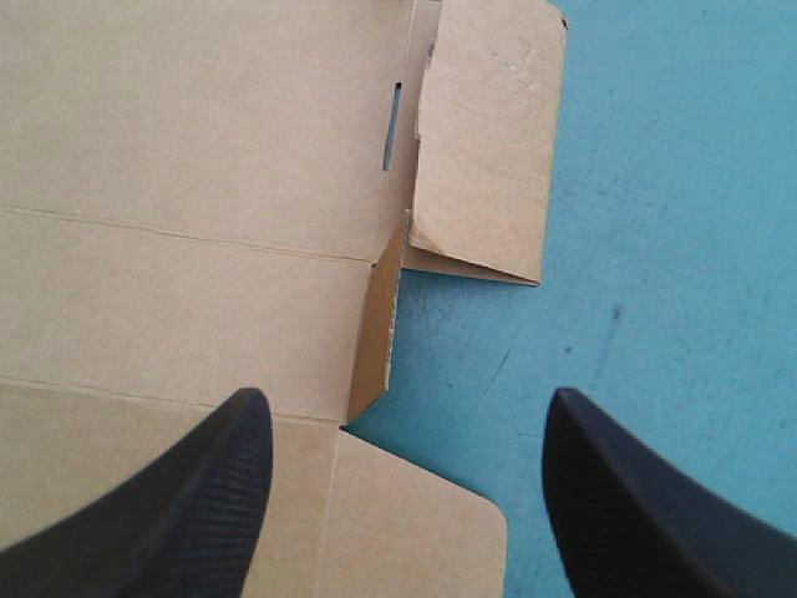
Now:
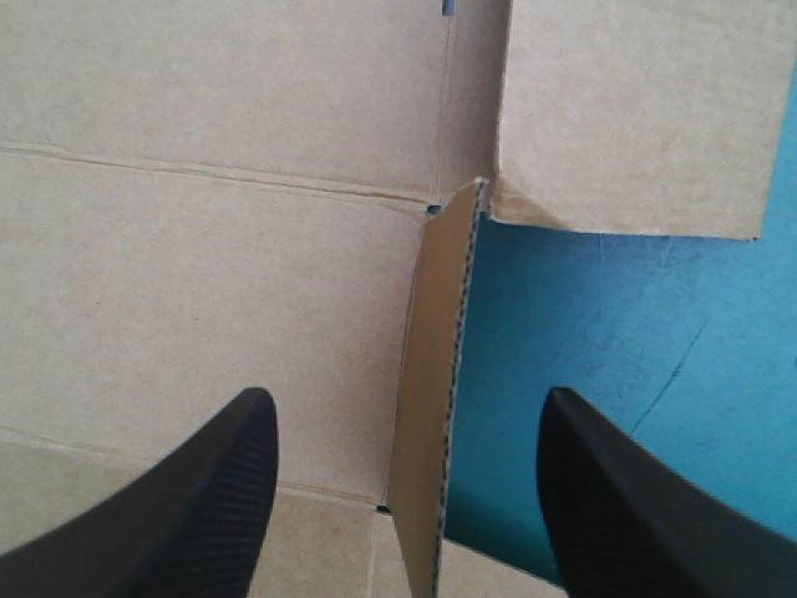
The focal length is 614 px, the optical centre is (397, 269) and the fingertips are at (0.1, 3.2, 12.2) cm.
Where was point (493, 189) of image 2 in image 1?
[410, 228]
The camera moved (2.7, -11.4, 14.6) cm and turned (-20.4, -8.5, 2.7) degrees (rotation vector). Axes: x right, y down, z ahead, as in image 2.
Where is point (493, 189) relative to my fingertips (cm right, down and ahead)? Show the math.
Match in image 1: (410, 228)
Lens distortion: small
Without the rotation = (410, 228) rotated by (20.4, 8.5, -2.7) degrees = (501, -13)
Disparity in y = -13 - 189 = -202 px
Pixels from centre = -13 - 269 = -282 px
Depth = (focal length · move down - pixels from centre · move ahead) / disparity = (614 · (-11.4) - (-282) · 14.6) / (-202) = (-6999.6 - (-4117.2)) / (-202) = -2882.4 / (-202) = 14.3 cm
Right of the camera = (x - centre x) · depth / focal length = (493 - 397) · 14.3 / 614 = 2.2 cm
Down from the camera = (y - centre y) · depth / focal length = (189 - 269) · 14.3 / 614 = -1.9 cm
Offset = (right, down, depth) - fingertips = (2.2, -1.9, 14.3) - (0.1, 3.2, 12.2) = (2.1, -5.1, 2.1) cm
Between the fingers? no
